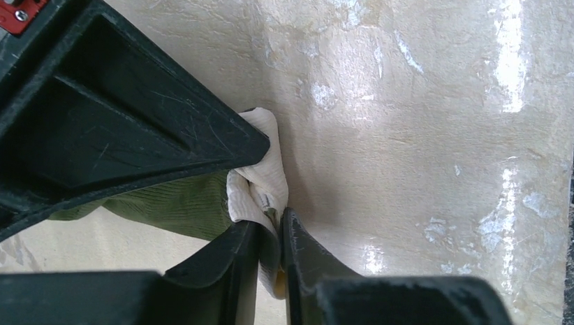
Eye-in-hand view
The spot at pixel (x=450, y=274) is how far from the camera? I need it in inches.
=> Depth: 6.1 in.
The spot at pixel (x=409, y=84) is how far from the camera? I need it in inches.
=> Depth: 5.4 in.
The spot at pixel (x=276, y=211) is how far from the camera? I need it in inches.
=> Depth: 5.6 in.
The spot at pixel (x=438, y=37) is how far from the camera? I need it in inches.
=> Depth: 5.1 in.
The spot at pixel (x=87, y=77) is how far from the camera? I need it in inches.
=> Depth: 3.6 in.
The spot at pixel (x=437, y=202) is how far from the camera? I need it in inches.
=> Depth: 5.7 in.
